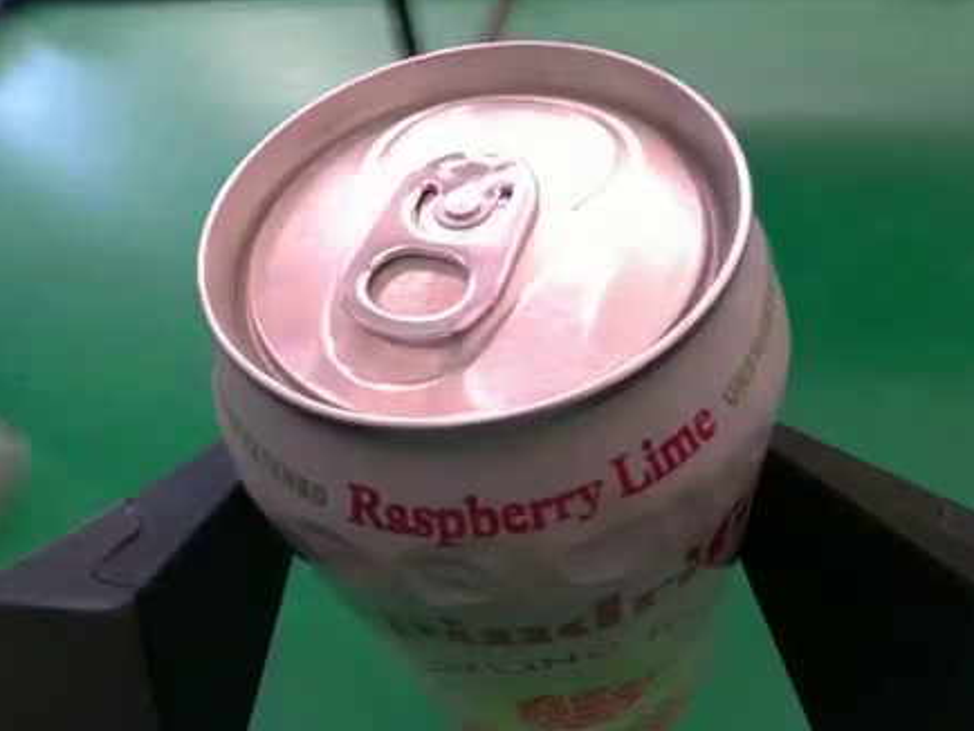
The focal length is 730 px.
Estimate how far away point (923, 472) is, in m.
0.250
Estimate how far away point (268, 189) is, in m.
0.089
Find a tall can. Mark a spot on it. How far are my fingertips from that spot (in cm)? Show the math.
Where the fingertips would meet: at (529, 448), depth ~ 10.9 cm
Tall can: at (494, 306), depth ~ 7.3 cm
Forward = object depth - fingertip depth = 7.3 - 10.9 = -3.6 cm
Right of the fingertips ~ -0.7 cm
Down from the fingertips ~ -2.0 cm
Straight-line distance = sqrt(forward**2 + right**2 + down**2) = sqrt((-3.6)**2 + (-0.7)**2 + (-2.0)**2) = 4.2 cm
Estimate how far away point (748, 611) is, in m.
0.231
